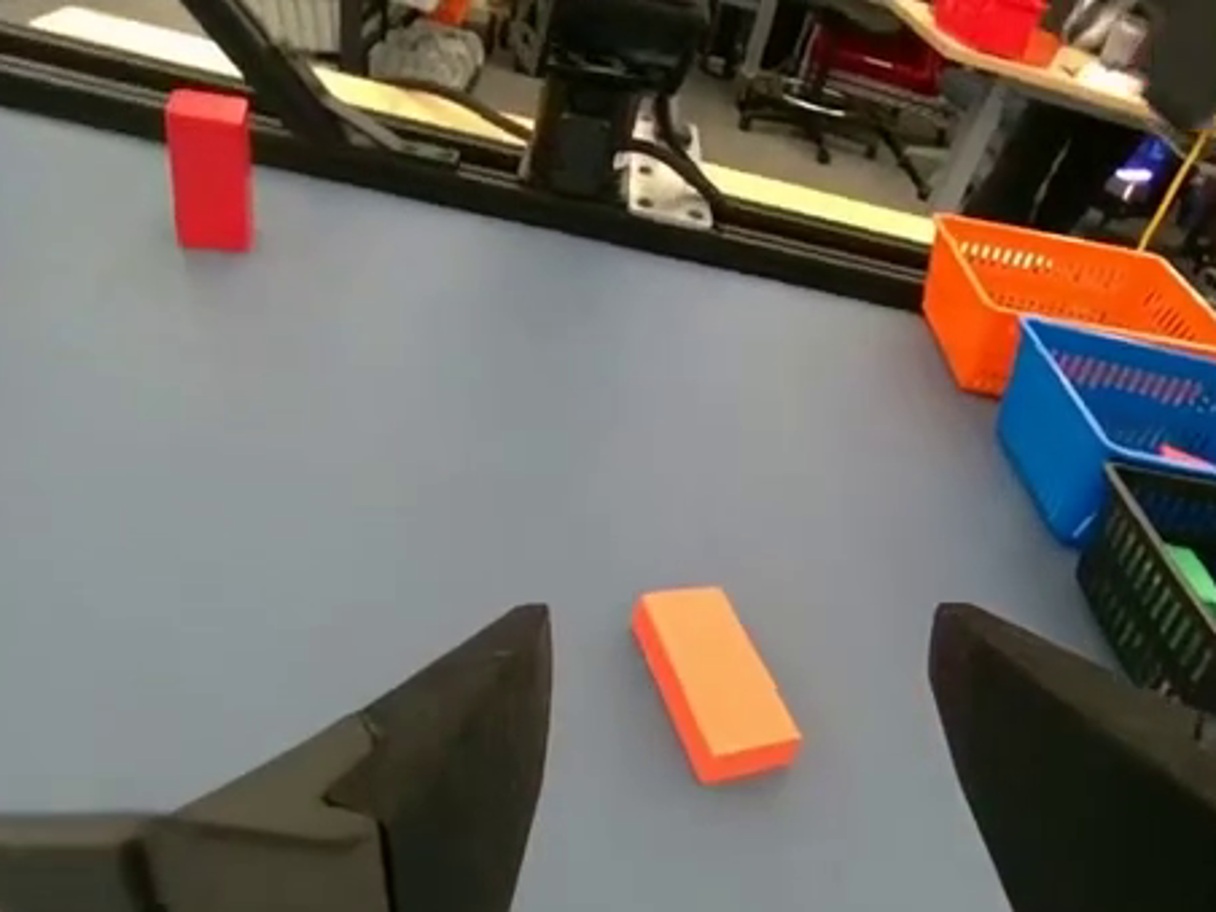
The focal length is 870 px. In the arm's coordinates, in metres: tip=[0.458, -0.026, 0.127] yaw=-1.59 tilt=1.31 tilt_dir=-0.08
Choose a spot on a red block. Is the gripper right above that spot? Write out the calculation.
Red block: at (203, 117)
Spot straight below the gripper: below the picture
Gap right in the picture ≈ -0.193 m
Gap up in the picture ≈ 0.303 m
Picture right, in the arm's axes = (cos(yaw), sin(yaw)) = (cos(-1.59), sin(-1.59)) = (-0.019, -1.000)
Picture up, in the arm's axes = (-sin(yaw), cos(yaw)) = (1.000, -0.019)
Move = gap right × picture right + gap up × picture up = -0.193 × (-0.019, -1.000) + 0.303 × (1.000, -0.019) = (0.307, 0.187) m
Target = tip + move = (0.458, -0.026) + (0.307, 0.187) = (0.765, 0.161) m
Distance to move = √(0.307² + 0.187²) = 0.359 m
Lined up (within 0.02 m)? 0.359 ≥ 0.02, so no
